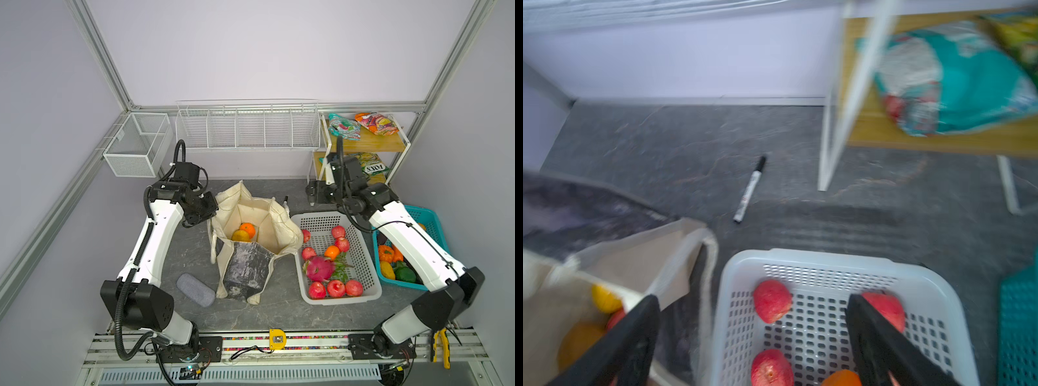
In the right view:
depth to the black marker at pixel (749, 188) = 42.6 cm
